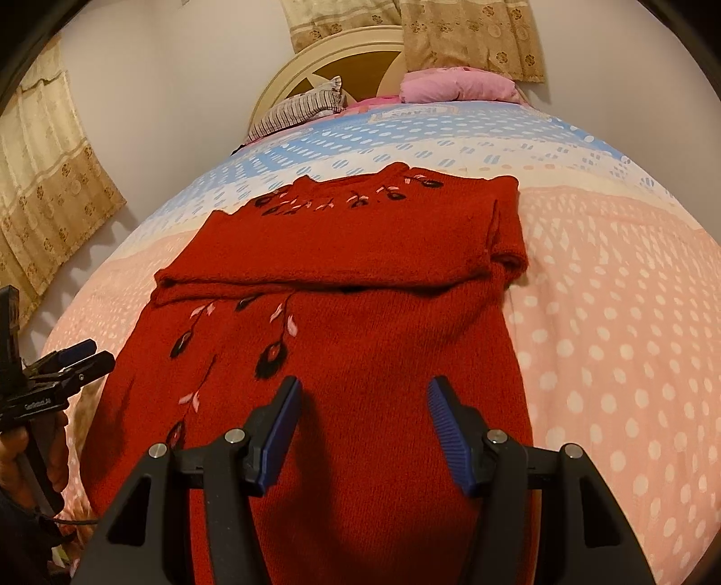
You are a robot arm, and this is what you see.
What's the camera's distance to the surface at <403, 224>? A rough figure will do.
Answer:
22 centimetres
Estimate how far from the lens the surface at <406, 130> is. A rough figure will do.
Answer:
55 centimetres
How far off is the surface at <186, 259> from whoever took this picture? A rough figure will do.
Answer:
27 centimetres
What's farther from the viewpoint: the surface at <516, 291> or the surface at <569, 313>?
Answer:
The surface at <516, 291>
How far are the surface at <569, 313> and the surface at <406, 130> from each other? A rough figure will do.
Answer:
60 centimetres
Which one is deeper in the image, the surface at <297, 332> or the surface at <312, 430>?
Answer:
The surface at <297, 332>
In three-dimensional space, how far apart are the surface at <186, 259> and the surface at <403, 224>? A rough figure will do.
Answer:
24 centimetres
